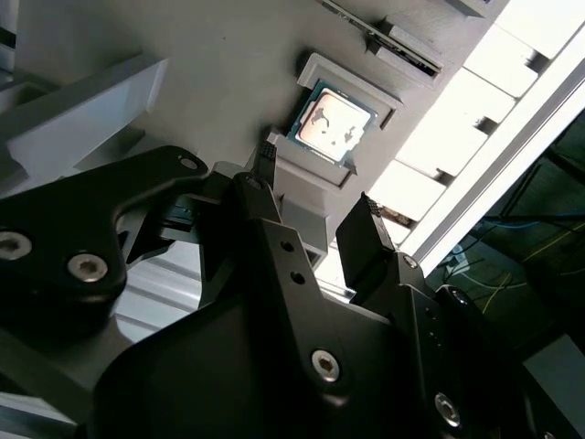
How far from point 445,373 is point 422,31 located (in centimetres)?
17.1

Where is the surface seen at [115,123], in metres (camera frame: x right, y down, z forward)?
(-0.083, -0.044, 0.169)

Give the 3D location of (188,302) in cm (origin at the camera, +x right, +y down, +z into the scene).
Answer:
(-8.8, 7.3, 30.9)

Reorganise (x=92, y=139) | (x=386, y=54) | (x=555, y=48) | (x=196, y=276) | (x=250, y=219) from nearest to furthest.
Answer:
1. (x=250, y=219)
2. (x=92, y=139)
3. (x=386, y=54)
4. (x=555, y=48)
5. (x=196, y=276)

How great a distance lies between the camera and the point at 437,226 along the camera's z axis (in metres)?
0.259

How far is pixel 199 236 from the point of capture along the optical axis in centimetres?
11.1

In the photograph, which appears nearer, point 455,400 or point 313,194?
point 455,400

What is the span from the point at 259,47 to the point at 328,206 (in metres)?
0.107

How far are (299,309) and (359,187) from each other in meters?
0.173

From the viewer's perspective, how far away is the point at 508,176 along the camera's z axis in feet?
0.769

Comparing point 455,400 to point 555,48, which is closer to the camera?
point 455,400

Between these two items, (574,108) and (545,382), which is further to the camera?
(545,382)

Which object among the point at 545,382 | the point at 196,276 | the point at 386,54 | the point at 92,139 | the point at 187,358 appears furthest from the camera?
the point at 545,382

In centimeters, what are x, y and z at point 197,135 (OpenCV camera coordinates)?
(-5.7, -5.0, 22.0)

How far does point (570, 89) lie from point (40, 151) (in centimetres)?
26.1

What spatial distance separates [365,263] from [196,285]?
199mm

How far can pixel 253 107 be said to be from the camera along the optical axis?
210 millimetres

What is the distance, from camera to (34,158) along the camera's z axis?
0.111 meters

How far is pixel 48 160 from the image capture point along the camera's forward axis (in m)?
0.120

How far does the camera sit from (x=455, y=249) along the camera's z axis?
48.59 inches

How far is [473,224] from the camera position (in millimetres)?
255

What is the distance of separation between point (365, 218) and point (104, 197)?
10.0cm

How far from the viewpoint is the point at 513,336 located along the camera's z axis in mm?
1527
